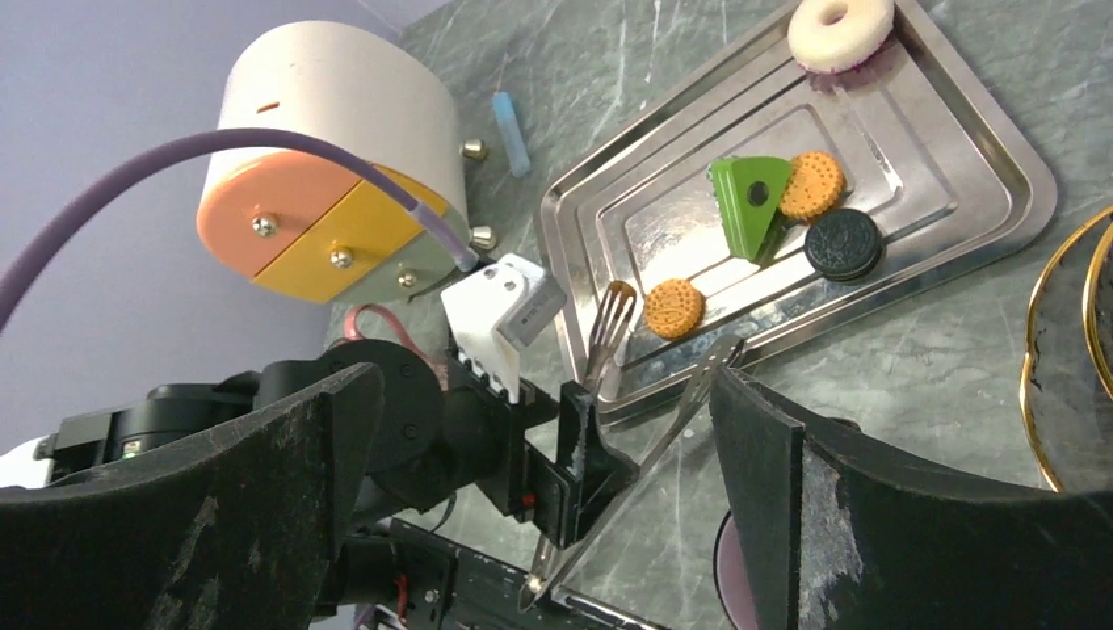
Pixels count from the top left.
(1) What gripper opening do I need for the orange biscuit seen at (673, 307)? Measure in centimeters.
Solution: About 4.8 cm across.
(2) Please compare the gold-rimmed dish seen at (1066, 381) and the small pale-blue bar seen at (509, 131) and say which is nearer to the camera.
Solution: Closer: the gold-rimmed dish
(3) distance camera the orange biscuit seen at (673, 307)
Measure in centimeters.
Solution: 43.9 cm from the camera.
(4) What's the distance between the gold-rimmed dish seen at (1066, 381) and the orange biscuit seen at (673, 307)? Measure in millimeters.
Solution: Just about 233 mm.
